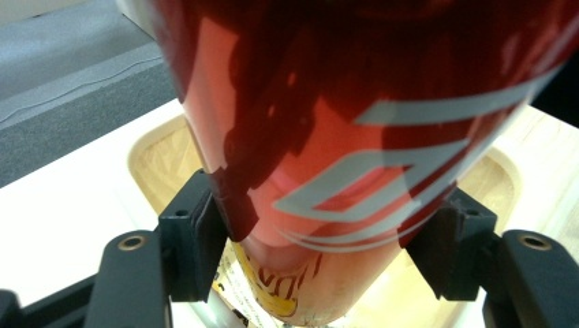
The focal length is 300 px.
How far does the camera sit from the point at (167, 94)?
52.1 in
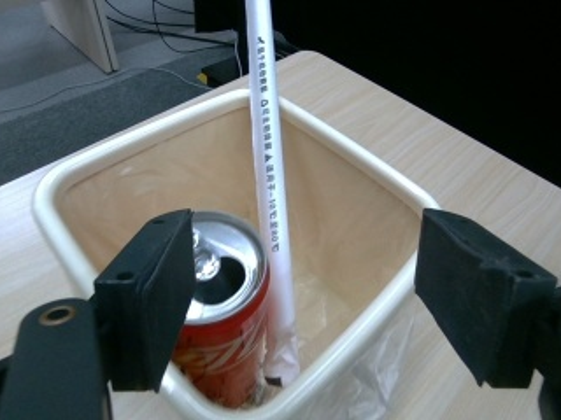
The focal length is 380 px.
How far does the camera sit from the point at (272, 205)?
8.2 in
